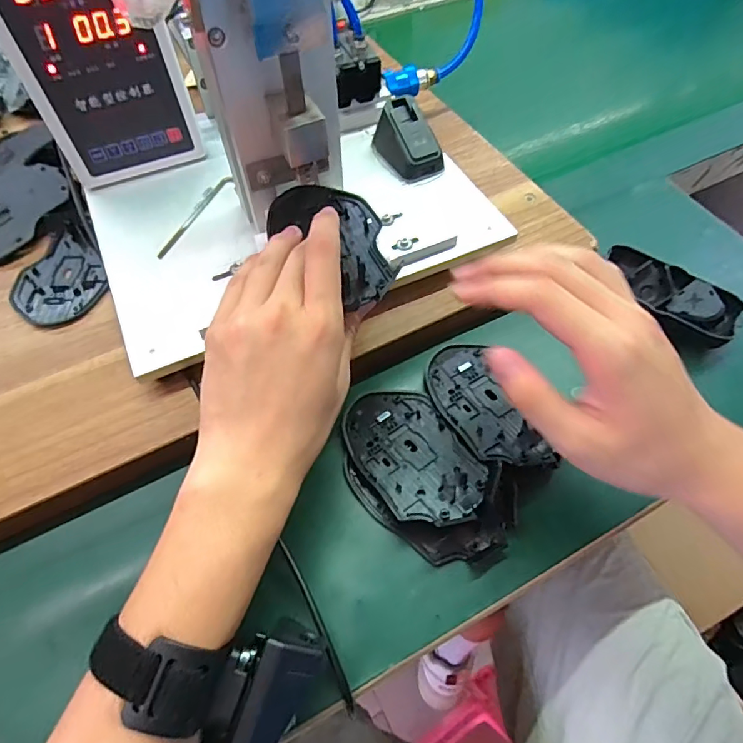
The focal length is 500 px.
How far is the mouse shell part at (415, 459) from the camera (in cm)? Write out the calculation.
Edges: (361, 397), (469, 521)
Physical span ~ 11.2 cm
Span in pixels = sqrt((469 - 361)**2 + (521 - 397)**2) = 164 px
Depth = focal length * physical span / span in pixels = 500 * 11.2 / 164 = 34.1 cm
